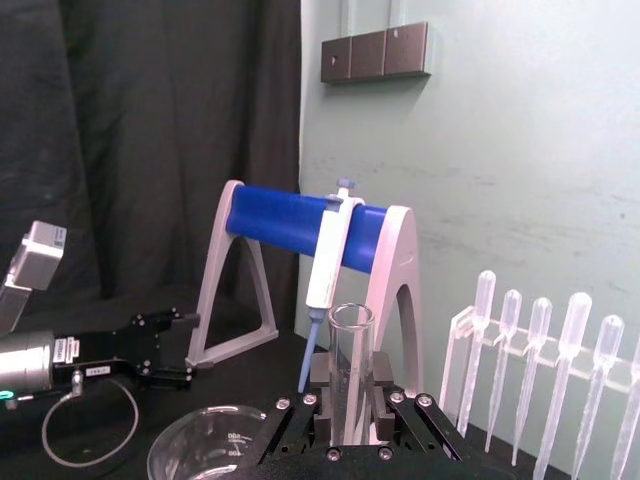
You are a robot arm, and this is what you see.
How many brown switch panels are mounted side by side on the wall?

Three

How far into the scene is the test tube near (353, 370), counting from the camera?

Around 5.4 in.

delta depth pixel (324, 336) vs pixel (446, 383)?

Around 30.1 in.

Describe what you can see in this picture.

A gripper holds a clear glass tube upright above a dark surface, next to a glass beaker. Behind it, a white and blue tool hangs on a stand with a blue bar, and a rack of clear plastic droppers stands on the right. Part of another robot arm is on the left, in front of a black curtain, and a pale wall fills the right side.

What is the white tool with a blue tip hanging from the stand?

A pipette

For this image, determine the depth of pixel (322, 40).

Around 36.8 in.

